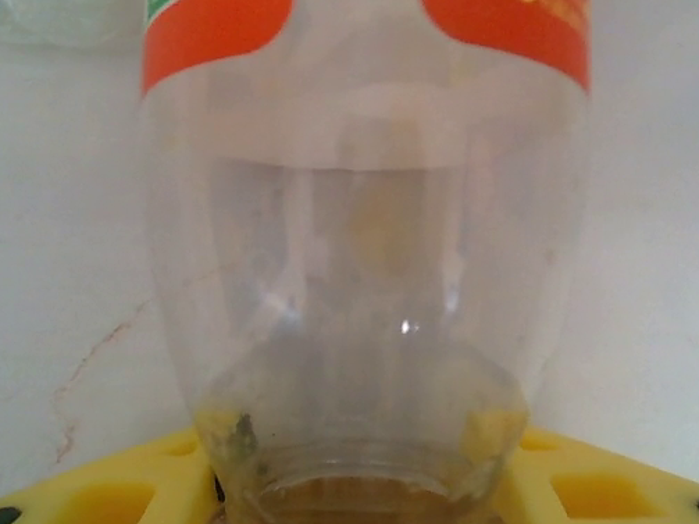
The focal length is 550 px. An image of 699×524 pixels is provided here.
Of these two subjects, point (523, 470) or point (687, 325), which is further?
point (687, 325)

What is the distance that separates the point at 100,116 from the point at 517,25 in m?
0.074

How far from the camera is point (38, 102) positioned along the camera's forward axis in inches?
3.87

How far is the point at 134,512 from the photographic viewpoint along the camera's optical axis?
7.2 centimetres

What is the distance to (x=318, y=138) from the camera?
0.257 ft

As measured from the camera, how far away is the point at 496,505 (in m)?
0.072

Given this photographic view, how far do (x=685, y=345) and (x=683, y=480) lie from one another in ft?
0.146

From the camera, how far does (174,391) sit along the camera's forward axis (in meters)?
0.096

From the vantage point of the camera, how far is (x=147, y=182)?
9.8 cm

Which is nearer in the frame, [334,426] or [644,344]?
[334,426]

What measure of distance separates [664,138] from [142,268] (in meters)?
0.105

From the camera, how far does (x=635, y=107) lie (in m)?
0.109

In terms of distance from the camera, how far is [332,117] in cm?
7.8

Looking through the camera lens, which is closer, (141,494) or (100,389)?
(141,494)

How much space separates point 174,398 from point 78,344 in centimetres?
1.9

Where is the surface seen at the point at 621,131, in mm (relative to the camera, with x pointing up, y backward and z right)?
(26, -108, 55)

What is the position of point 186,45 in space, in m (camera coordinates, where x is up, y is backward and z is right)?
(0.029, -0.072, -0.022)

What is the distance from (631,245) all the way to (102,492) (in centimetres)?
9.9

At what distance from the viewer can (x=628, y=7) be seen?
11.1 centimetres

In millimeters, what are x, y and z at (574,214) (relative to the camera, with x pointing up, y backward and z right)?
(9, -105, 43)

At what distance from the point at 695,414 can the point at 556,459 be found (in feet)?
0.157
